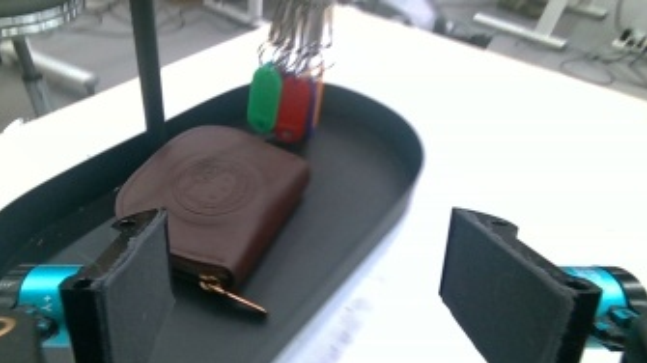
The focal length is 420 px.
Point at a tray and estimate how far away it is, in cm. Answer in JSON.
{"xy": [221, 344], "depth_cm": 20.1}
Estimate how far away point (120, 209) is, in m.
0.222
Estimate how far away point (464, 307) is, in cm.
10.2
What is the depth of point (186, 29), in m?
1.981
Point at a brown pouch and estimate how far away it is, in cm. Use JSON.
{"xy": [226, 180], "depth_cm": 24.1}
